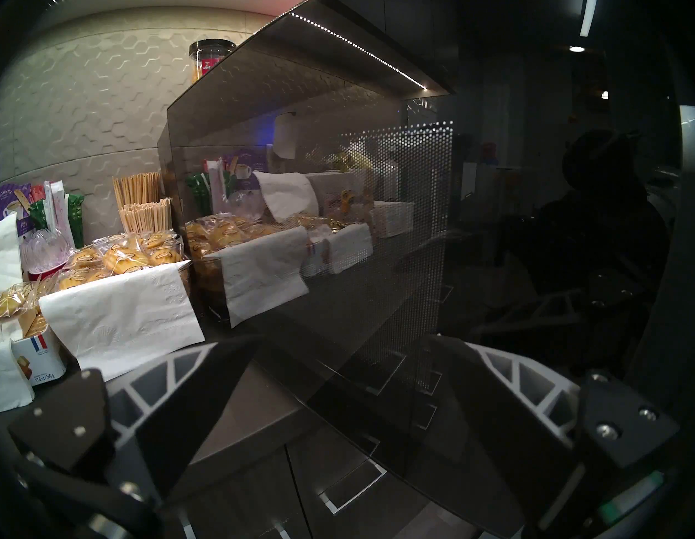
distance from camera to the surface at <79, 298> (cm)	24.3
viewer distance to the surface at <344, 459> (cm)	34.9
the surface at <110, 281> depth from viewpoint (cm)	26.8
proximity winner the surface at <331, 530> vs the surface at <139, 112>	surface at <331, 530>
